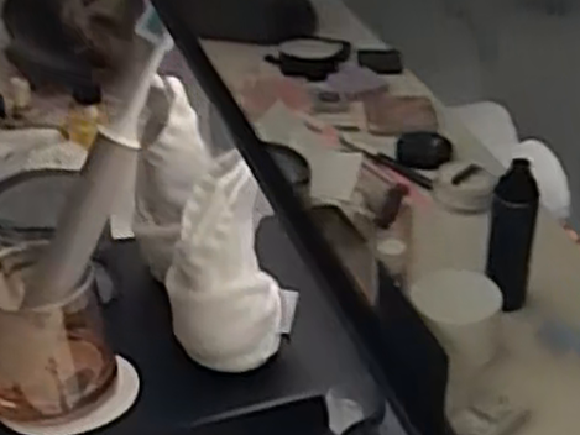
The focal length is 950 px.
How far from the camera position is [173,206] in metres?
0.696

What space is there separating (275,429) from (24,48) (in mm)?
742

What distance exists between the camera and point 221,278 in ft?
1.978

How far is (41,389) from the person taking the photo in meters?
0.617

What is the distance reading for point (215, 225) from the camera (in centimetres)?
58.6

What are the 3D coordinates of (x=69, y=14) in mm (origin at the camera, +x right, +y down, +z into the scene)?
(-250, -237, 1242)

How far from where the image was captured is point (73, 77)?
1.154 meters

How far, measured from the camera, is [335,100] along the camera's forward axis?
122.0 centimetres

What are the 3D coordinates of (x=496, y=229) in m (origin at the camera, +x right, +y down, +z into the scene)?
(0.179, 0.010, 0.808)

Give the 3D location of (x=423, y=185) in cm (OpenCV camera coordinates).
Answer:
(14.5, -3.3, 102.0)

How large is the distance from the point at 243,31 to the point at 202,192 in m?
0.739

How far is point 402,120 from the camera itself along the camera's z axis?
1.144 metres

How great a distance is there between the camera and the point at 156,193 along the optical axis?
0.693m

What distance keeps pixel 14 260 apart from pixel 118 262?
8.9 cm

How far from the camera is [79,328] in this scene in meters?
0.644

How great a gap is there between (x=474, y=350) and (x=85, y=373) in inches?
11.44
